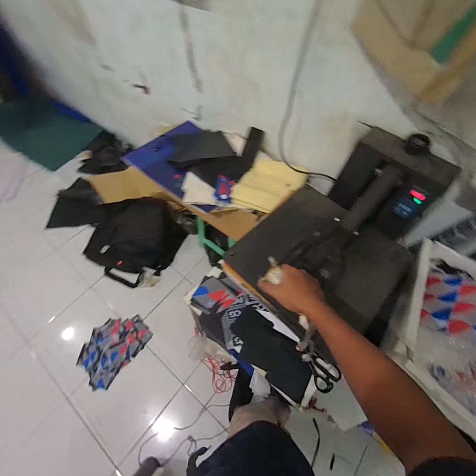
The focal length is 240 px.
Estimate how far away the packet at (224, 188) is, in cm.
96.8
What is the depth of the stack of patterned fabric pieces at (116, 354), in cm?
129.0
